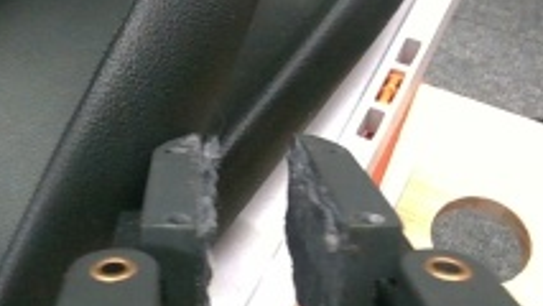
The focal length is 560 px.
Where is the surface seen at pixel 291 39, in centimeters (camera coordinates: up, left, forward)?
(2.8, -0.5, 14.0)

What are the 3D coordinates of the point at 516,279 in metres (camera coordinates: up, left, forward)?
(-0.065, -0.123, 0.300)

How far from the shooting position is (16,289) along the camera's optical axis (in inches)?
3.18

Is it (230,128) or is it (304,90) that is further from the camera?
(304,90)

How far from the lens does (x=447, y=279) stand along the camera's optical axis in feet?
0.230

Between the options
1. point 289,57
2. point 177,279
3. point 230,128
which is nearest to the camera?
point 177,279

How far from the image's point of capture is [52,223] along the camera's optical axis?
0.082m

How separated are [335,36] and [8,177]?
0.086m

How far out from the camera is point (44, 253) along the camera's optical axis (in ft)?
0.270

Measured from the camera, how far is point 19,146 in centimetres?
12.9

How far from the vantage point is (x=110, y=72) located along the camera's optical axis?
0.085 meters

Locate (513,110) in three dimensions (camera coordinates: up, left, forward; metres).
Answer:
(0.079, -0.449, 1.102)

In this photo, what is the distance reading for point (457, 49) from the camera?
1.193 m

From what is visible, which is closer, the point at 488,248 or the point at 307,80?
the point at 307,80

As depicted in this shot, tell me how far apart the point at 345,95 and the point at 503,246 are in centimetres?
20.9

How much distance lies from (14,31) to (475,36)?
118.6cm

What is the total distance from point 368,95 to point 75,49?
7.9 cm

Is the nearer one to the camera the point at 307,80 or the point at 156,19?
the point at 156,19

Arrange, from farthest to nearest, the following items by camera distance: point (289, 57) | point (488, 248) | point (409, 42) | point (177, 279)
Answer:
point (488, 248)
point (409, 42)
point (289, 57)
point (177, 279)

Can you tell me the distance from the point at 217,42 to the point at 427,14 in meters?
0.088

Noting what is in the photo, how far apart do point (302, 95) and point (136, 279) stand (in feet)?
0.258

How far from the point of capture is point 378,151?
5.77 inches

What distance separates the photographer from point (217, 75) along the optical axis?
0.097 m
